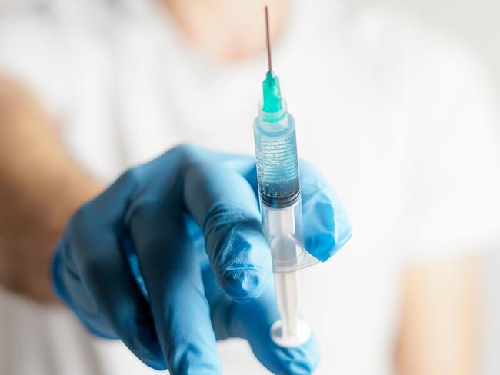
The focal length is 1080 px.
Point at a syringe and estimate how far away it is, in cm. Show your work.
Location: (281, 204)
Edge pixels: (265, 8), (293, 345)
Size in pixels = √((293 - 265)² + (345 - 8)²) = 338 px
True size ≈ 14.3 cm
Distance from the camera = focal length · true size / size in pixels = 1080 · 14.3 / 338 = 45.7 cm
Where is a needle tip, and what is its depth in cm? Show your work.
Location: (268, 38)
Edge pixels: (265, 5), (270, 71)
Size in pixels = √((270 - 265)² + (71 - 5)²) = 66 px
True size ≈ 2.5 cm
Distance from the camera = focal length · true size / size in pixels = 1080 · 2.5 / 66 = 40.9 cm
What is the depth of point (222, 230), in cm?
46.3
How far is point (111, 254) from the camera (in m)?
0.51
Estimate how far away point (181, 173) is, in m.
0.52
